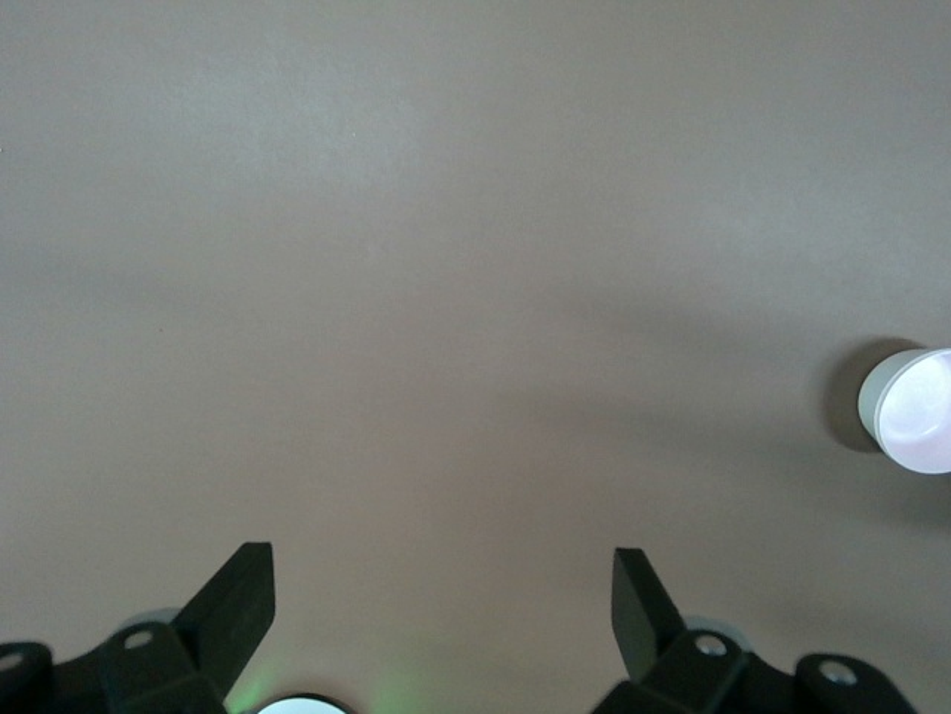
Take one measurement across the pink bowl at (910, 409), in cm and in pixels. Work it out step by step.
True size ≈ 10.9 cm
Edge pixels: (903, 351), (903, 467)
Size in the image = 467 - 351 = 116 px
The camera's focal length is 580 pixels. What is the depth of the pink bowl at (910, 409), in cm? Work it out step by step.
Depth = focal length · true size / size in the image = 580 · 10.9 / 116 = 54.5 cm
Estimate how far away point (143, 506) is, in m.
0.614
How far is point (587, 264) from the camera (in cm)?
54.3
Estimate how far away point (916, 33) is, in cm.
49.0
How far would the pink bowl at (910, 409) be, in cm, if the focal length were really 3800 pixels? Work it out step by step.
Depth = focal length · true size / size in the image = 3800 · 10.9 / 116 = 357.1 cm
